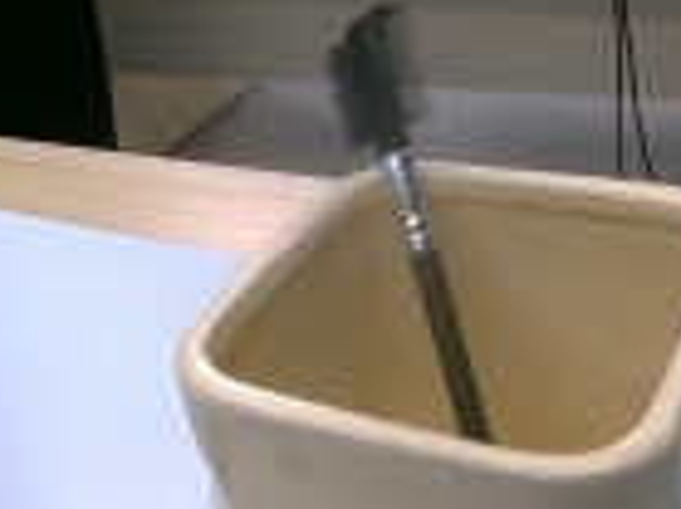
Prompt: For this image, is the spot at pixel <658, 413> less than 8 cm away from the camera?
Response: no

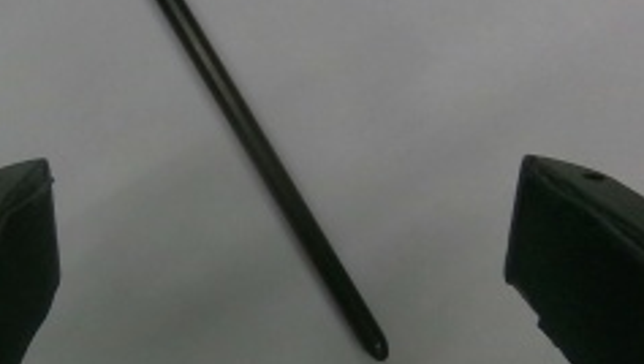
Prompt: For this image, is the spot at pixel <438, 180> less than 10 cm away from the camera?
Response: no

